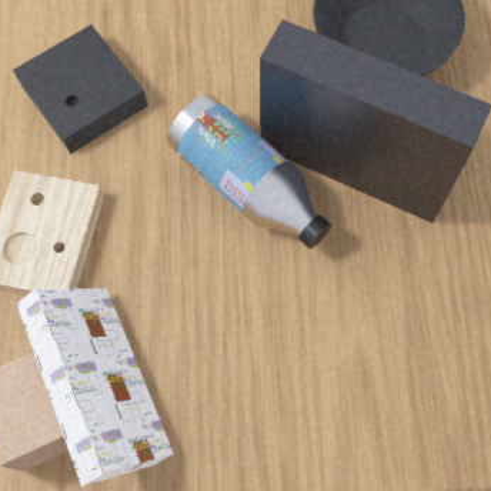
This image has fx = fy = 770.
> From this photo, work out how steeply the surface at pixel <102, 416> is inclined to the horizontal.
54°
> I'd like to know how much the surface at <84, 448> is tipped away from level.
35°
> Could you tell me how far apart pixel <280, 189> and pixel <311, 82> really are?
0.11 m
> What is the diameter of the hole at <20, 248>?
0.03 m
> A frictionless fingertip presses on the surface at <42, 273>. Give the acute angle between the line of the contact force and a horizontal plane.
90°
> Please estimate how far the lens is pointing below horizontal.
70°
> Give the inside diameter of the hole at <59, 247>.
0.01 m
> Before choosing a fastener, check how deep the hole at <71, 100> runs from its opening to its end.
0.01 m
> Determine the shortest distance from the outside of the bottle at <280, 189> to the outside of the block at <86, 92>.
0.06 m
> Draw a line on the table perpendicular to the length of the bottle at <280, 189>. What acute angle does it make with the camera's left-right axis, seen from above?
42°
